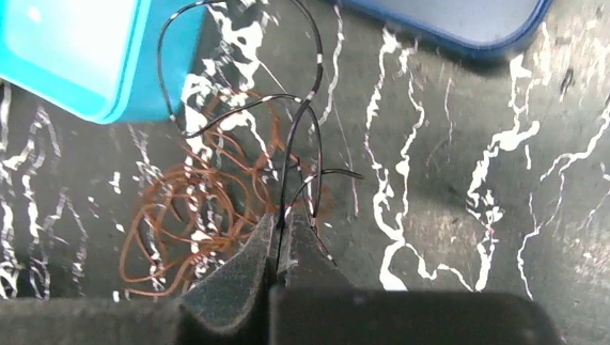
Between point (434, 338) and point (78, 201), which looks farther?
point (78, 201)

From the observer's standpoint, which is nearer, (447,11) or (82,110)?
(447,11)

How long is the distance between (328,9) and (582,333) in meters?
0.218

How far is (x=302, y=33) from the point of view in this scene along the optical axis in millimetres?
271

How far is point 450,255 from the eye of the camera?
25.4 centimetres

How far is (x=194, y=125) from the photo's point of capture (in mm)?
310

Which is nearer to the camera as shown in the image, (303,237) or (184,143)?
(303,237)

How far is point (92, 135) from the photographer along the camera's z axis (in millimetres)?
349

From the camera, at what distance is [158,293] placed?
13.46 inches

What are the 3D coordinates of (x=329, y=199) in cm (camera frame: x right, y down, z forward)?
(1.5, 1.6, 27.8)

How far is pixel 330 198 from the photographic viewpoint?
278 mm

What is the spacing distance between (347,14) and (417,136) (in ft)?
0.258

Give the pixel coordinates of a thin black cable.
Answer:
(311, 78)

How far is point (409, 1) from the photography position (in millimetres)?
242

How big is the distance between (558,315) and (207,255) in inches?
8.45

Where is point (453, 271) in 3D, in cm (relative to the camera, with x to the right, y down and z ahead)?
(8.2, 5.5, 25.4)

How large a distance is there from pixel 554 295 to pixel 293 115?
0.565 feet

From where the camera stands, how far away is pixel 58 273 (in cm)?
38.6
